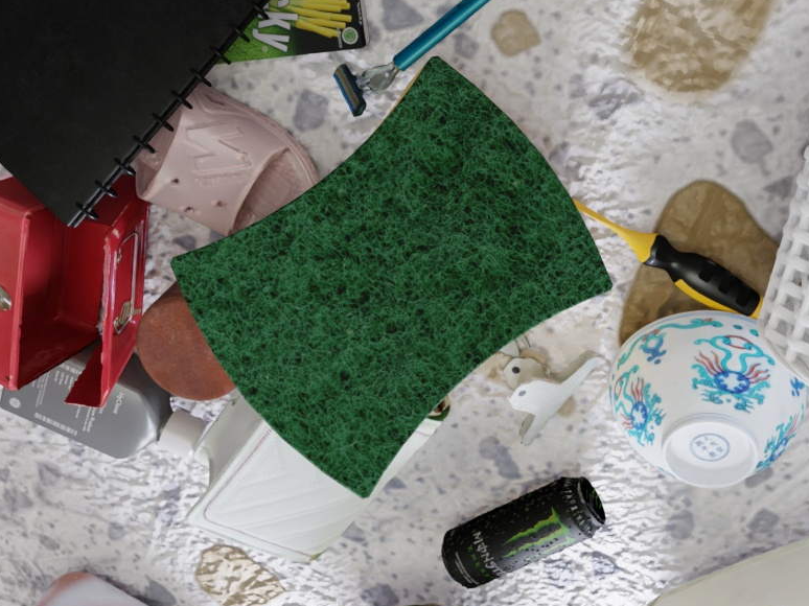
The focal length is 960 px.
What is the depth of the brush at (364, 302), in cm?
65.1
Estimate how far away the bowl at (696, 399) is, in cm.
69.7
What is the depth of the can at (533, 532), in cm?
79.6
